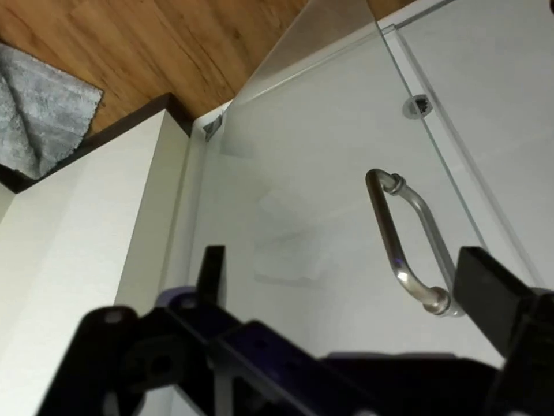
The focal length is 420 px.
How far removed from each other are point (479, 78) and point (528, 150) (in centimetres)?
34.1

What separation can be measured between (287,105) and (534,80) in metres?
0.798

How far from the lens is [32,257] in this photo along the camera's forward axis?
1.512m

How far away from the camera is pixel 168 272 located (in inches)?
50.25

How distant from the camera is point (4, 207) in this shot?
199.0 centimetres

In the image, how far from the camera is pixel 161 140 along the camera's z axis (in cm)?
154.6

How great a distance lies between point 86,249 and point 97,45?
0.797 m

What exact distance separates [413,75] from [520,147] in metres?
0.452

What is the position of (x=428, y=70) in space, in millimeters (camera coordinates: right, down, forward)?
(541, -493, 1535)

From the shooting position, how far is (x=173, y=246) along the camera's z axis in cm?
135.5

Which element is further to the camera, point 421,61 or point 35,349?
point 421,61

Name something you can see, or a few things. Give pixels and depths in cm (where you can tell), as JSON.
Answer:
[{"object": "brown wooden floor", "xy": [154, 51], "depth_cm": 161.1}, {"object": "white sill", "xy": [405, 14]}]

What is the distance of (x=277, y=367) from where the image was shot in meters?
0.084

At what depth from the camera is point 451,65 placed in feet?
4.922

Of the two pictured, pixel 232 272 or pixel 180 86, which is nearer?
pixel 232 272

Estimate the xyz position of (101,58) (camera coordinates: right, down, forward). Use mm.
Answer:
(-680, -577, 1622)

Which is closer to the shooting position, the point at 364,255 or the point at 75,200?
the point at 364,255

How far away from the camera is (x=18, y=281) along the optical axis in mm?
1452
